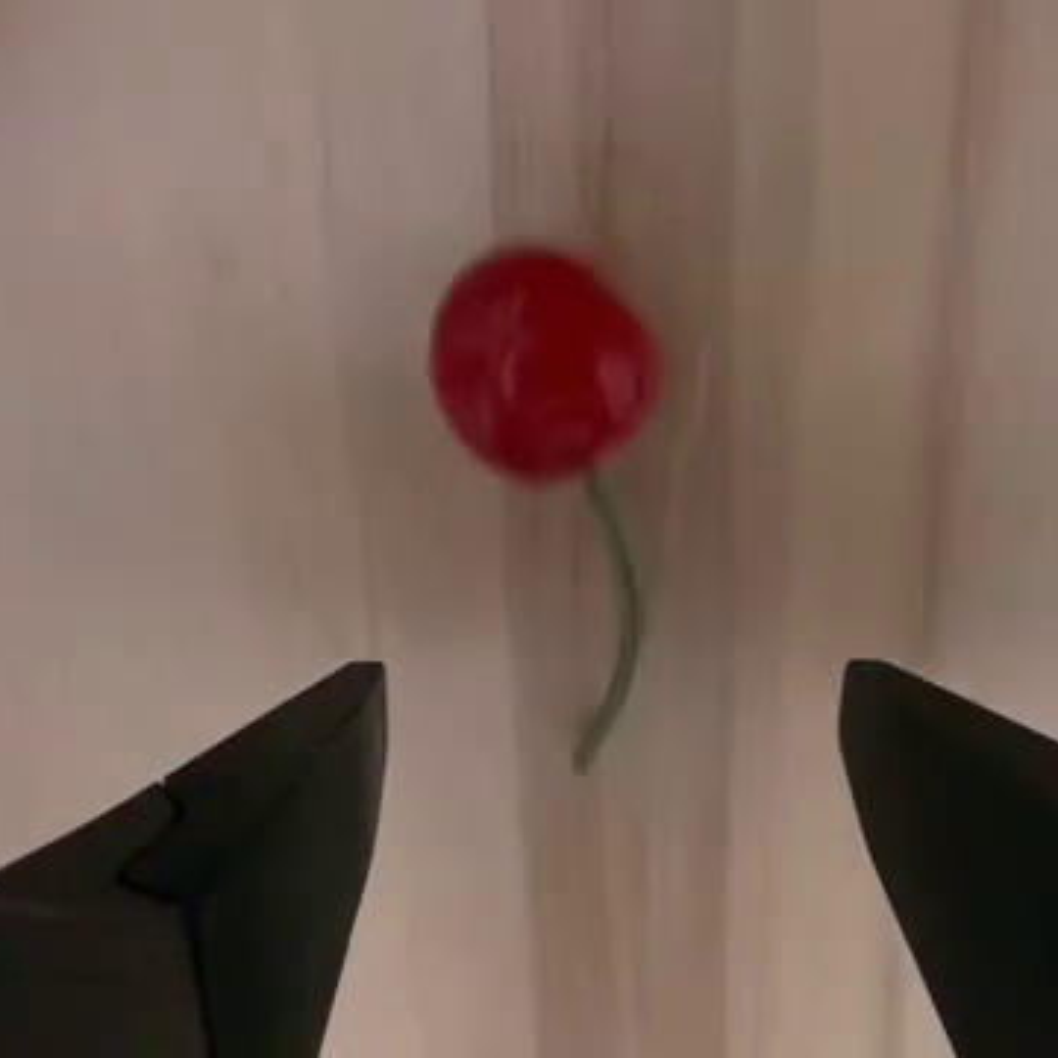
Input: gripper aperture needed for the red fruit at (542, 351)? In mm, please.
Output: 22 millimetres
